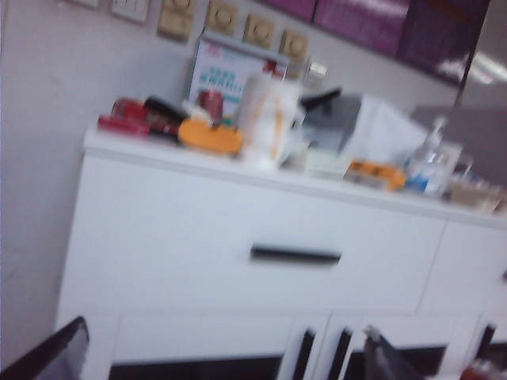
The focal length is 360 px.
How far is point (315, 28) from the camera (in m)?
1.105
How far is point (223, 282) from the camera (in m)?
0.495
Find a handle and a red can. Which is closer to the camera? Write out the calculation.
Handle: pixel (266, 252), depth ≈ 49.8 cm
Red can: pixel (210, 99), depth ≈ 85.9 cm
Comparison: 49.8 < 85.9
Answer: handle
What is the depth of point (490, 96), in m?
1.423
